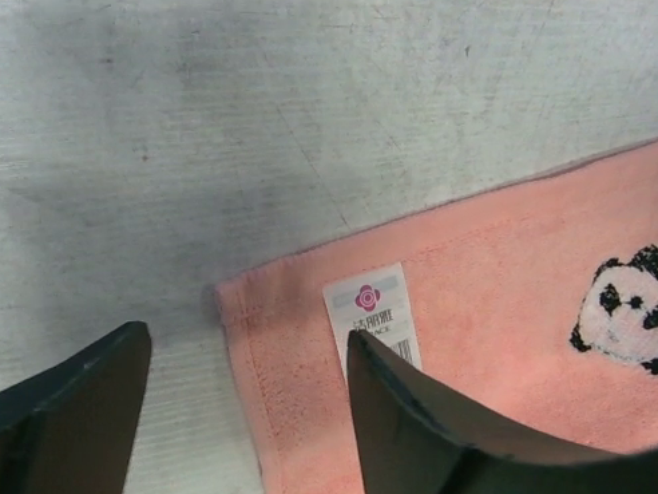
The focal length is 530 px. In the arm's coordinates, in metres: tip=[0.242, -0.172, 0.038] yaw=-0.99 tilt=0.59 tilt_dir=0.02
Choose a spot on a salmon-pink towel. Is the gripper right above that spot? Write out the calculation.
Salmon-pink towel: pixel (553, 284)
Going straight down, the gripper lands at: (221, 299)
Offset right in the picture ≈ 0.144 m
Offset up in the picture ≈ -0.014 m, after correcting for the viewing angle (in raw pixels, the point is above the landing spot)
Picture right, in the arm's axes = (cos(yaw), sin(yaw)) = (cos(-0.99), sin(-0.99)) = (0.549, -0.836)
Picture up, in the arm's axes = (-sin(yaw), cos(yaw)) = (0.836, 0.549)
Move = offset right · picture right + offset up · picture up = 0.144 · (0.549, -0.836) + (-0.014) · (0.836, 0.549) = (0.067, -0.128) m
Goal = tip + move = (0.242, -0.172) + (0.067, -0.128) = (0.309, -0.300) m
Length of the move = √(0.067² + (-0.128)²) = 0.144 m
Lined up (within 0.02 m)? 0.144 ≥ 0.02, so no
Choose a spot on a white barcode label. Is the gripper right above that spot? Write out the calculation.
White barcode label: pixel (368, 301)
Going straight down, the gripper lands at: (221, 299)
Offset right in the picture ≈ 0.055 m
Offset up in the picture ≈ -0.009 m
Picture right, in the arm's axes = (cos(yaw), sin(yaw)) = (cos(-0.99), sin(-0.99)) = (0.549, -0.836)
Picture up, in the arm's axes = (-sin(yaw), cos(yaw)) = (0.836, 0.549)
Move = offset right · picture right + offset up · picture up = 0.055 · (0.549, -0.836) + (-0.009) · (0.836, 0.549) = (0.023, -0.051) m
Goal = tip + move = (0.242, -0.172) + (0.023, -0.051) = (0.265, -0.223) m
Length of the move = √(0.023² + (-0.051)²) = 0.056 m
Lined up (within 0.02 m)? 0.056 ≥ 0.02, so no
